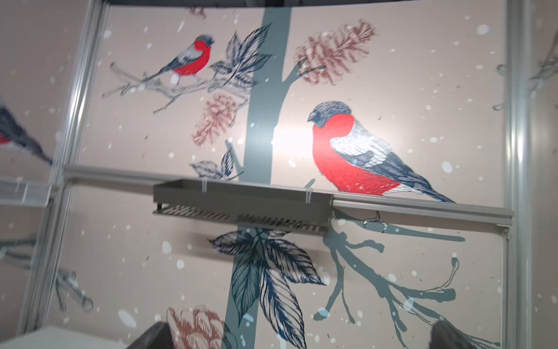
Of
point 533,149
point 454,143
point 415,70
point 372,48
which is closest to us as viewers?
point 533,149

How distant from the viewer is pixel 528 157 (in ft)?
1.696

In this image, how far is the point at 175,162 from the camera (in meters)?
0.796

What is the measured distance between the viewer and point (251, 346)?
65.0cm

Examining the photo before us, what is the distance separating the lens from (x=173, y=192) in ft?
1.934

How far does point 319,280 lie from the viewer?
0.643 meters

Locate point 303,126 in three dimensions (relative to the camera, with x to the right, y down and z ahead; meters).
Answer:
(0.072, -0.123, 0.725)

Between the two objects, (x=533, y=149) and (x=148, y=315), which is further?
(x=148, y=315)

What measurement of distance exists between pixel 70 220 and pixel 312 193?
2.429ft

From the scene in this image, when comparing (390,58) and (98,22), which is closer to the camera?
(390,58)

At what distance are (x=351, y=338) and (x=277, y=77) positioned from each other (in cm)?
68.0

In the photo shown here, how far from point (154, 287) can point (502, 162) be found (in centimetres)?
94.0

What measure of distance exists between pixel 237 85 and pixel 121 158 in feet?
1.338

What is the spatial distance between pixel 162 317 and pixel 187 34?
0.787 metres

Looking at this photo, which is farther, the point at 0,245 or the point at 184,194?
the point at 0,245

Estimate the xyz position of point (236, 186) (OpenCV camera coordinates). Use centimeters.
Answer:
(-10.5, 3.0, 68.3)

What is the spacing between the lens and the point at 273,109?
0.757 m

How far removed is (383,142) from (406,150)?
0.062m

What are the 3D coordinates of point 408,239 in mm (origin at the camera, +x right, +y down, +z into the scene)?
(316, 148, 602)

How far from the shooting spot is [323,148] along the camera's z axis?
699 millimetres

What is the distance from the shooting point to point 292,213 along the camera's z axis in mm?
523

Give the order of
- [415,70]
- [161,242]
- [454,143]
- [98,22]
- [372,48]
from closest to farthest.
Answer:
[454,143]
[415,70]
[372,48]
[161,242]
[98,22]

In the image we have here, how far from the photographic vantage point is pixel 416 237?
1.960 feet
